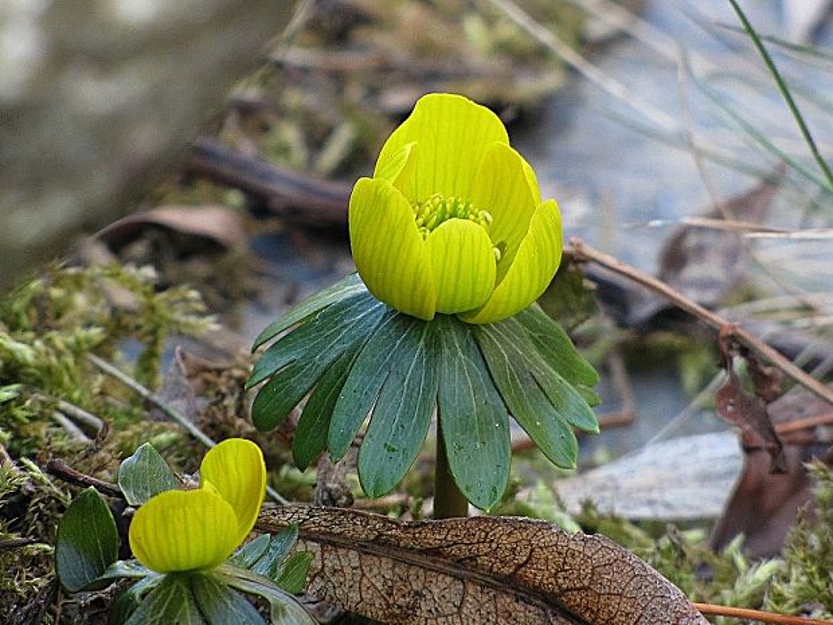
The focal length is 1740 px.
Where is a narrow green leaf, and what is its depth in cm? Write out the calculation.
Pixel: (472, 417)
Edges: (452, 317), (489, 507)
Span in pixels = sqrt((489 - 452)^2 + (507 - 317)^2) = 194 px
Physical span: about 2.4 cm
Depth = focal length * physical span / span in pixels = 1740 * 2.4 / 194 = 21.5 cm
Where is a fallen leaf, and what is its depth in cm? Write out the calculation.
Pixel: (661, 480)
Edges: (516, 496), (742, 461)
Span in pixels = sqrt((742 - 516)^2 + (496 - 461)^2) = 229 px
Physical span: about 4.3 cm
Depth = focal length * physical span / span in pixels = 1740 * 4.3 / 229 = 32.7 cm
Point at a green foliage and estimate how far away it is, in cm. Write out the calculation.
Pixel: (422, 383)
Edges: (253, 370), (597, 402)
Span in pixels = sqrt((597 - 253)^2 + (402 - 370)^2) = 345 px
Physical span: about 4.4 cm
Depth = focal length * physical span / span in pixels = 1740 * 4.4 / 345 = 22.2 cm
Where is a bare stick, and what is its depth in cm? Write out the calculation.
Pixel: (165, 410)
Edges: (88, 354), (286, 502)
Span in pixels = sqrt((286 - 88)^2 + (502 - 354)^2) = 247 px
Physical span: about 4.1 cm
Depth = focal length * physical span / span in pixels = 1740 * 4.1 / 247 = 28.9 cm
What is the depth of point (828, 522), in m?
0.283
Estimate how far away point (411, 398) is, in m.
0.219
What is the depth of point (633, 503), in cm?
31.7
